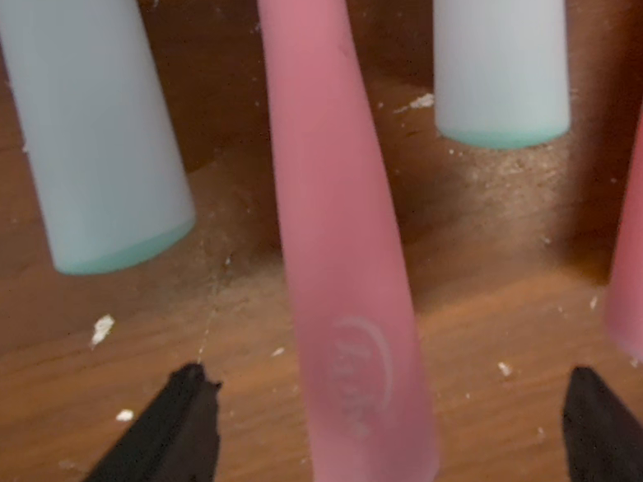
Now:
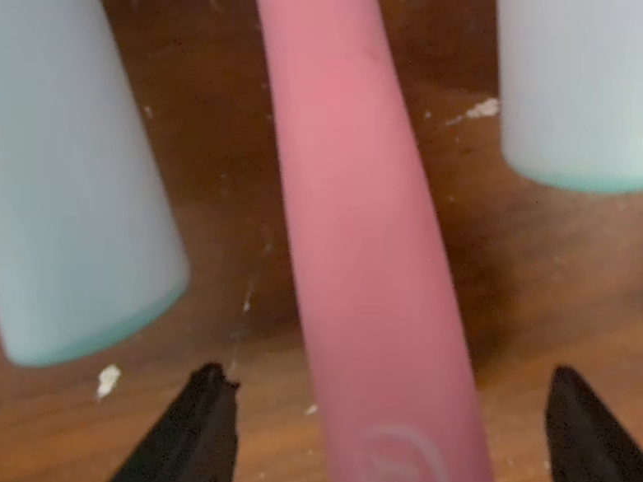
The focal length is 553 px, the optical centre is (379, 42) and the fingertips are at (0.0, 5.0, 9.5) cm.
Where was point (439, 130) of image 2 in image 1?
[389, 117]
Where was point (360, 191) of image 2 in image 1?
[332, 146]
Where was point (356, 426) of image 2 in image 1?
[325, 319]
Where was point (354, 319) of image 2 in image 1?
[325, 239]
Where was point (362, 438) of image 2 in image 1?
[329, 328]
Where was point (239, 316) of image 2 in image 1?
[221, 269]
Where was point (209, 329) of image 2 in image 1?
[193, 281]
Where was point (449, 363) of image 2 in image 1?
[394, 277]
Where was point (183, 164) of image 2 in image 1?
[187, 137]
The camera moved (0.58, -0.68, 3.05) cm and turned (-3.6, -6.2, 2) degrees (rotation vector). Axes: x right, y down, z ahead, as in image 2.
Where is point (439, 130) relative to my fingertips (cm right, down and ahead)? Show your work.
Match in image 1: (389, 117)
Lens distortion: small
Without the rotation = (389, 117) rotated by (3.6, 6.2, -2) degrees = (451, 81)
Disparity in y = 81 - 130 = -49 px
Pixels from centre = 81 - 42 = 39 px
Depth = (focal length * move down - pixels from centre * move ahead) / disparity = (553 * (-0.68) - 39 * 3.05) / (-49) = (-376.04 - 118.95) / (-49) = -494.99 / (-49) = 10.1 cm
Right of the camera = (x - centre x) * depth / focal length = (439 - 379) * 10.1 / 553 = 1.1 cm
Down from the camera = (y - centre y) * depth / focal length = (130 - 42) * 10.1 / 553 = 1.6 cm
From the fingertips = (right, down, depth) - fingertips = (1.1, 1.6, 10.1) - (0.0, 5.0, 9.5) = (1.1, -3.4, 0.6) cm
Between the fingers? no
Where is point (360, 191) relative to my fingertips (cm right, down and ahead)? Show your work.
Match in image 1: (332, 146)
Lens distortion: small
Without the rotation = (332, 146) rotated by (3.6, 6.2, -2) degrees = (395, 111)
Disparity in y = 111 - 191 = -80 px
Pixels from centre = 111 - 42 = 69 px
Depth = (focal length * move down - pixels from centre * move ahead) / disparity = (553 * (-0.68) - 69 * 3.05) / (-80) = (-376.04 - 210.45) / (-80) = -586.49 / (-80) = 7.3 cm
Right of the camera ≈ -0.3 cm
Down from the camera ≈ 1.8 cm
From the fingertips = (right, down, depth) - fingertips = (-0.3, 1.8, 7.3) - (0.0, 5.0, 9.5) = (-0.3, -3.2, -2.2) cm
Between the fingers? no
